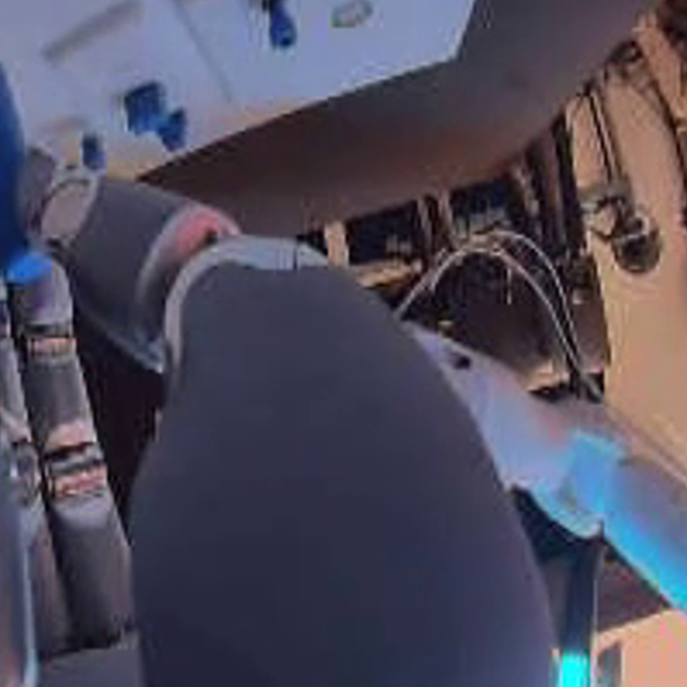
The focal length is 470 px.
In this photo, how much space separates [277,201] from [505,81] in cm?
27.1

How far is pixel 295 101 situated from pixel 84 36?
169 mm

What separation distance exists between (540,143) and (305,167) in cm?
40.8

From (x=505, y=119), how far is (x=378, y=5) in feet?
1.018

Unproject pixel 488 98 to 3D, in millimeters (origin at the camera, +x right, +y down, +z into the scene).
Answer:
(151, -184, 441)

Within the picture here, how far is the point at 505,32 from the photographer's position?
1.081ft

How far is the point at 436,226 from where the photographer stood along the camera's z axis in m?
1.458

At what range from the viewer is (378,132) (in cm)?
44.2

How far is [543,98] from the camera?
0.473 metres

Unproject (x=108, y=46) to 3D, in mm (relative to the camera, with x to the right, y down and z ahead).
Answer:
(-104, -120, 190)

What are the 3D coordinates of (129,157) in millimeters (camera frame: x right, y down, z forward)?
(-148, -113, 304)

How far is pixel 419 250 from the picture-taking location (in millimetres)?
1621

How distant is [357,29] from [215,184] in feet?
0.700

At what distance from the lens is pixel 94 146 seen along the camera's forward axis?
0.796ft

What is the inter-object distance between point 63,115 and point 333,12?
160 mm

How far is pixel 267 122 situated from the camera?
345mm

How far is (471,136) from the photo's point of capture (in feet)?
1.738

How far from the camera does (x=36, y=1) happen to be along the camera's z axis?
0.144 m
